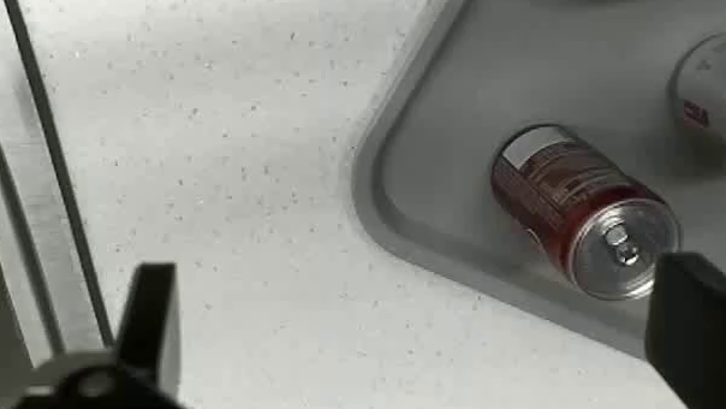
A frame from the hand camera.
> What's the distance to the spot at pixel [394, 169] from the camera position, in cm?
49.9 centimeters
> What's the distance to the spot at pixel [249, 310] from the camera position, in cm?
51.5 centimeters
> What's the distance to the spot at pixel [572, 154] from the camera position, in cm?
46.5 centimeters
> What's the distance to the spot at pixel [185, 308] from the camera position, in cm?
50.6 centimeters
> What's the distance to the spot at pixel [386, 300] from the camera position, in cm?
53.1 centimeters
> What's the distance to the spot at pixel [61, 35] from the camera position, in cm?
43.0 centimeters
